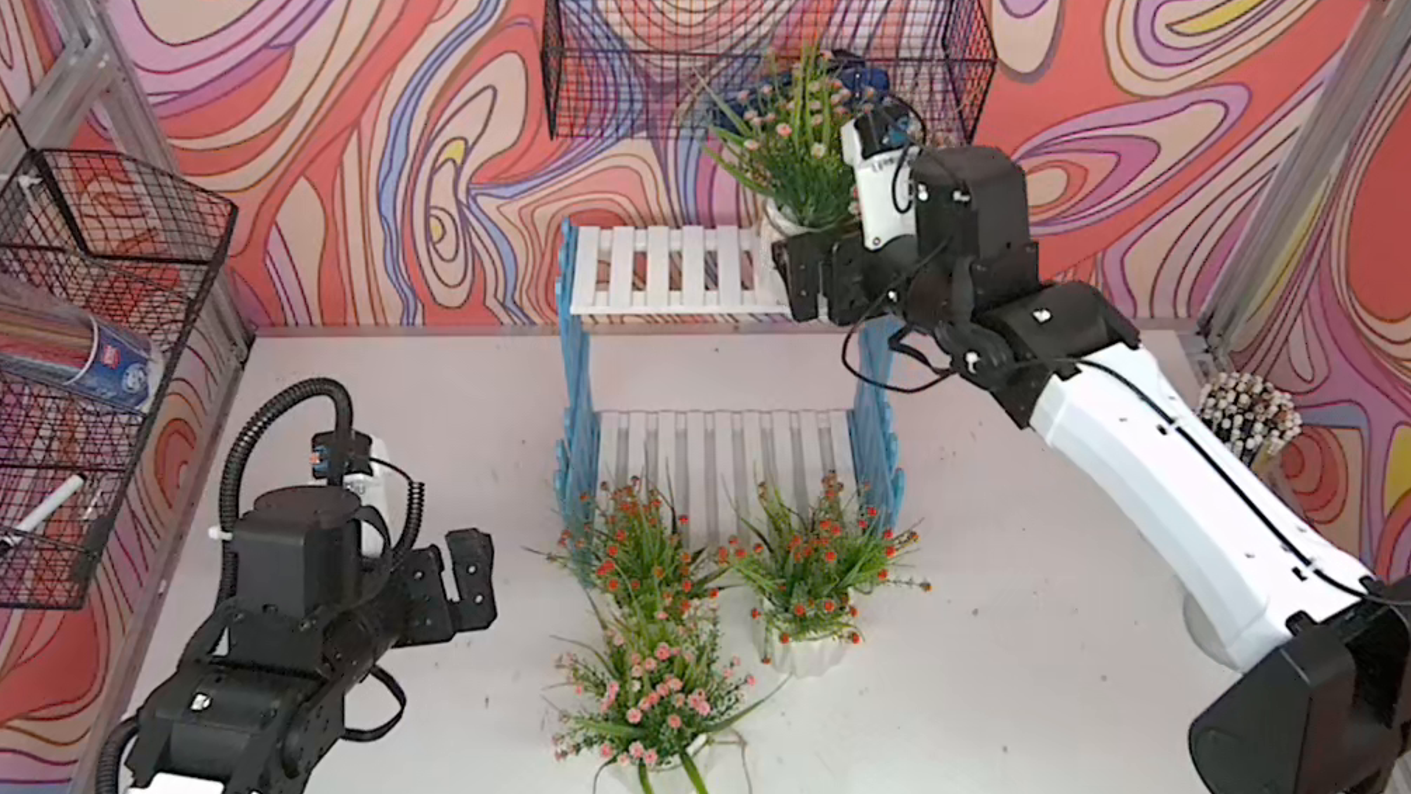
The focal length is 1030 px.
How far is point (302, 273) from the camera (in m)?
1.20
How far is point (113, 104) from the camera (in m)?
1.00
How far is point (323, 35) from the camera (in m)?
0.98
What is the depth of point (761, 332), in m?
1.25
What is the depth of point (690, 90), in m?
1.04
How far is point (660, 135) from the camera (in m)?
1.07
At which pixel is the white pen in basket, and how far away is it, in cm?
(73, 485), 76.3 cm
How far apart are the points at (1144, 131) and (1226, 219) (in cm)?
17.7
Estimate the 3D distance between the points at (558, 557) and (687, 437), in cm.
25.6
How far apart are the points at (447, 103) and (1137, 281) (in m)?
0.82
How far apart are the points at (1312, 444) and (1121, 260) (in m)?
0.29
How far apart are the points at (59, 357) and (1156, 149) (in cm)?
103.9
